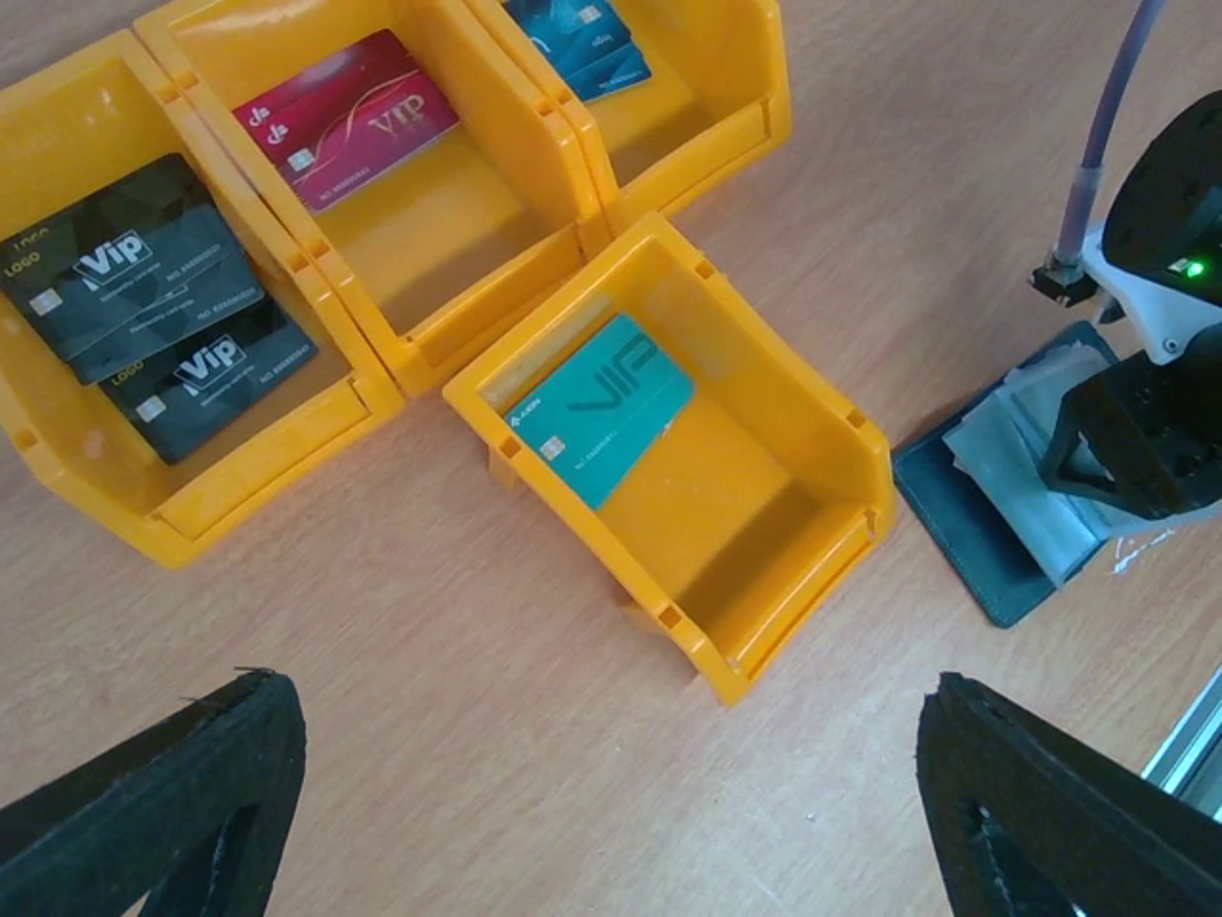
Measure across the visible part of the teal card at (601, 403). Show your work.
Actual size ≈ 5.8 cm
Endpoints: (564, 365), (646, 448)
Apparent size = sqrt((646 - 564)^2 + (448 - 365)^2) = 117 px
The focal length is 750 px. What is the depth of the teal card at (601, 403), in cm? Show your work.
Depth = focal length * actual size / apparent size = 750 * 5.8 / 117 = 37.2 cm
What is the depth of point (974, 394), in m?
0.406
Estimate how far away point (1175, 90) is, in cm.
46.8
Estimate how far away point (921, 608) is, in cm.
37.8
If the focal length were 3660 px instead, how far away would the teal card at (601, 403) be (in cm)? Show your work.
Depth = focal length * actual size / apparent size = 3660 * 5.8 / 117 = 181.4 cm
